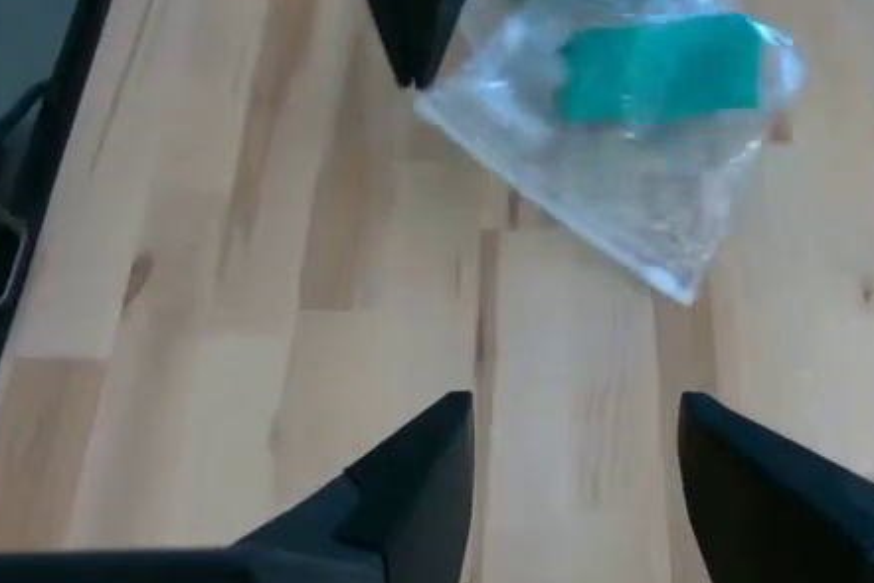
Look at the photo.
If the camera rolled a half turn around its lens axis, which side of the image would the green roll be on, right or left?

Left.

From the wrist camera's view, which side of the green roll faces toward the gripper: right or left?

Left.

